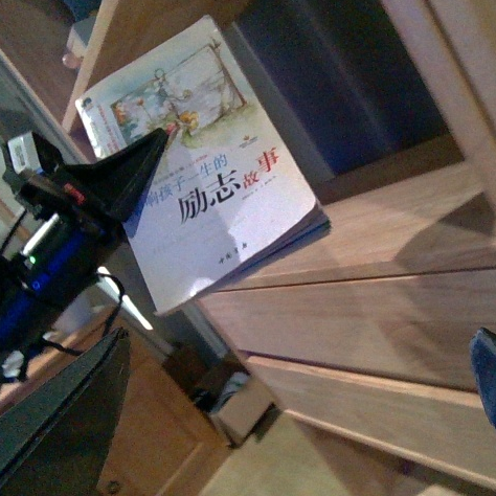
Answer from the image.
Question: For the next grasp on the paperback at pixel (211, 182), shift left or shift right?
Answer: Left

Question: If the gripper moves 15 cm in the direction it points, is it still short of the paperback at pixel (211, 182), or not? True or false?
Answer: True

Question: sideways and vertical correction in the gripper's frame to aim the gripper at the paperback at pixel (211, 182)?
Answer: Left by 4.5 cm, down by 3.5 cm

